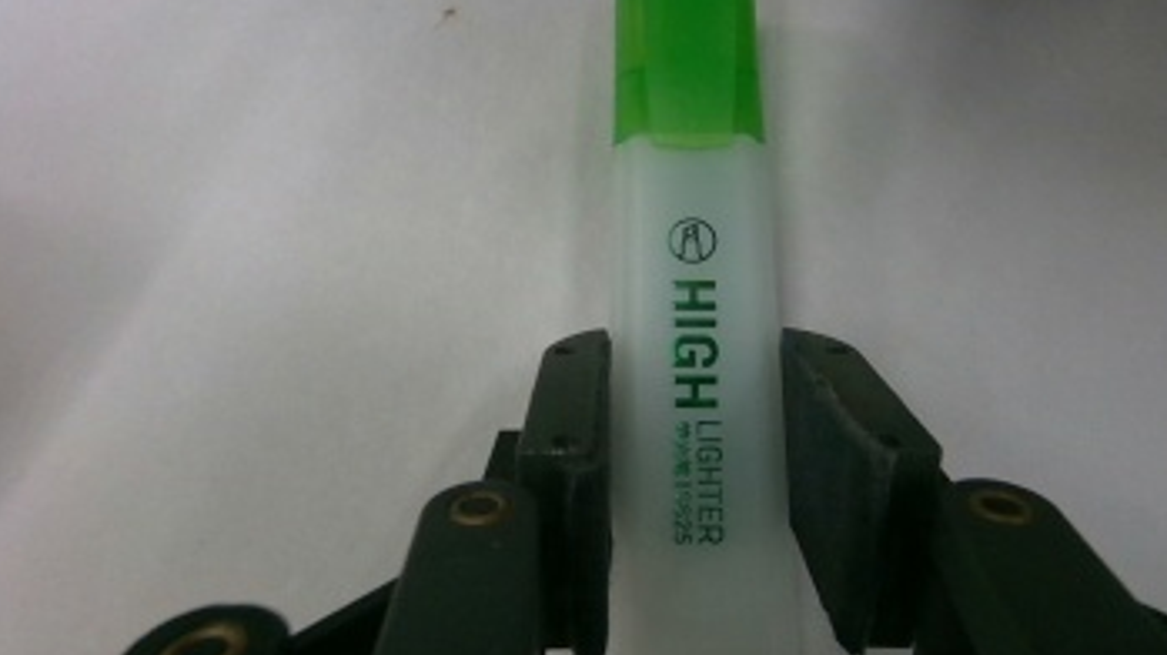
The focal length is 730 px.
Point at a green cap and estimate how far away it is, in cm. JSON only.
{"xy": [687, 51], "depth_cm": 10.7}
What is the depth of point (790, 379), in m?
0.090
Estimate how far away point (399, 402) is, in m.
0.128
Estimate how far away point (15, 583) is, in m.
0.123
